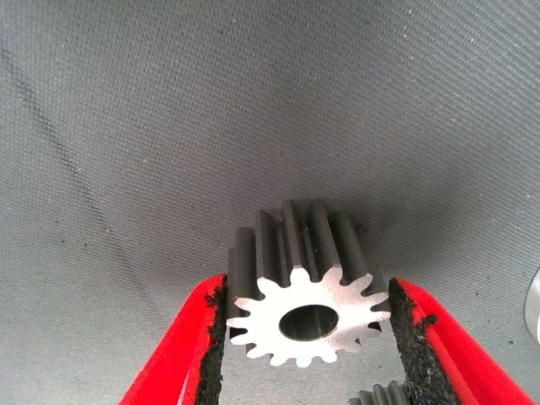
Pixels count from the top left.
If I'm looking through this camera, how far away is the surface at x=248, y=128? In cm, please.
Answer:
Approx. 7.9cm
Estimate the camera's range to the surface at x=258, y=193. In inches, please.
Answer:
Approx. 3.5in
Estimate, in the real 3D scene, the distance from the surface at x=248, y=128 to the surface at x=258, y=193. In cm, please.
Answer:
Approx. 1.8cm
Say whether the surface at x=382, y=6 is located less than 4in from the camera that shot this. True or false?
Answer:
True
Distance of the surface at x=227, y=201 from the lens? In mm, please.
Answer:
Approx. 90mm
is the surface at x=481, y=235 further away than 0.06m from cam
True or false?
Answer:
True
